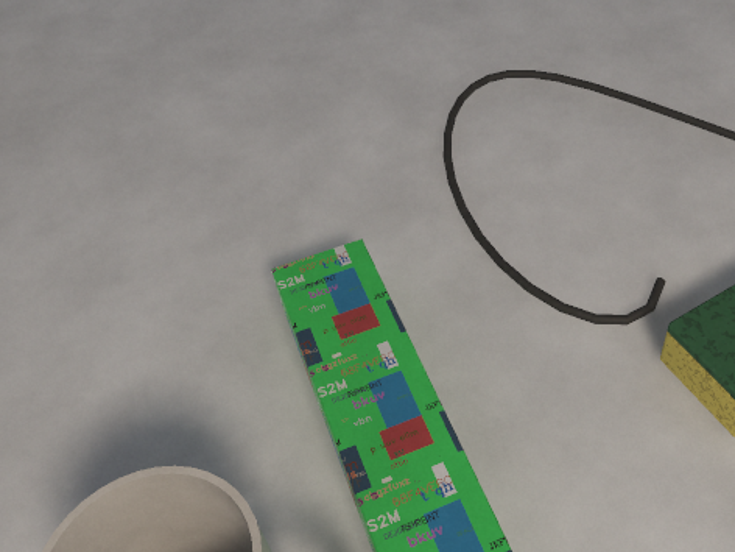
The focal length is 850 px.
> Which is the more distant of the box at pixel (393, 438) and the spot at (492, 259)?
The spot at (492, 259).
> Say the depth of the spot at (310, 537). Give it in m.
0.398 m.
> Compute the depth of the spot at (239, 549) in camera coordinates. Give it in m.
0.365 m.
> farther from camera: the spot at (186, 14) or the spot at (173, 317)?
The spot at (186, 14).
> Estimate how far the spot at (239, 549) lies from the box at pixel (393, 438) in the physical scene. Give it in m.
0.079 m.
> Depth-wise, which is further back, the spot at (503, 293) or the spot at (447, 548)?
The spot at (503, 293).
